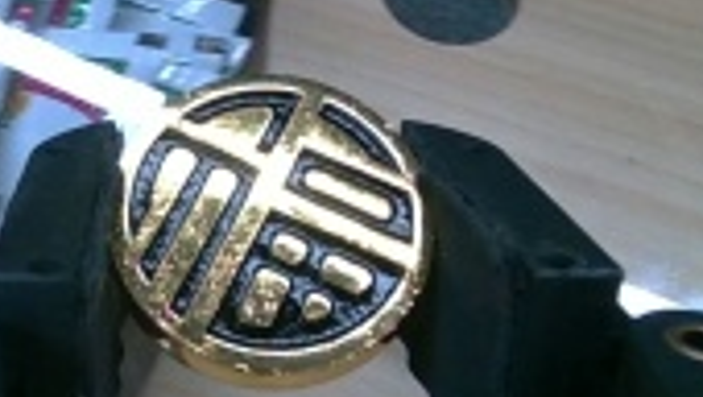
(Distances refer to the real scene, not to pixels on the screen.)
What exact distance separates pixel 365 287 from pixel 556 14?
0.881 ft

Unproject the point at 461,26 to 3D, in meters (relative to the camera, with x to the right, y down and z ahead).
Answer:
(0.038, -0.063, 0.335)

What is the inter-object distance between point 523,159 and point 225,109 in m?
0.22

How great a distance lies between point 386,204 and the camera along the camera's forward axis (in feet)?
0.30

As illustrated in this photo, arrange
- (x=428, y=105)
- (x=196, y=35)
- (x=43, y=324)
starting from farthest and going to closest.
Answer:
(x=428, y=105), (x=196, y=35), (x=43, y=324)

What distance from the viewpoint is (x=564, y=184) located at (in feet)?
1.00

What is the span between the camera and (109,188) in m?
0.09

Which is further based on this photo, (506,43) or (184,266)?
(506,43)

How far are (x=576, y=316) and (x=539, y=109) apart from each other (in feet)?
0.81

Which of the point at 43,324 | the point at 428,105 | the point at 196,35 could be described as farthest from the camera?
the point at 428,105

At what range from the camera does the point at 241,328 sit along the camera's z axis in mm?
87

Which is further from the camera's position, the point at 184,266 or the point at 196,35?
the point at 196,35

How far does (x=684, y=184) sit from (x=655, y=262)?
0.101 ft

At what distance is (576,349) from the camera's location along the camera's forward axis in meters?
0.08

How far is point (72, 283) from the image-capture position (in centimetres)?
7.0

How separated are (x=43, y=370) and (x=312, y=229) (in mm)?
31

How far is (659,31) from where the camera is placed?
338 millimetres

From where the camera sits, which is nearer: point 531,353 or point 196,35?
point 531,353

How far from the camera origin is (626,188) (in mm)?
308

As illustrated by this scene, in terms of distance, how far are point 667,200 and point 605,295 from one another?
9.56 inches

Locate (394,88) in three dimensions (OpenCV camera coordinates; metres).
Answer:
(0.014, -0.038, 0.316)

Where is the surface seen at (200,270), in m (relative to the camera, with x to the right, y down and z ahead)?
(-0.015, 0.007, 0.088)

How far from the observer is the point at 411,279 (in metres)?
0.09
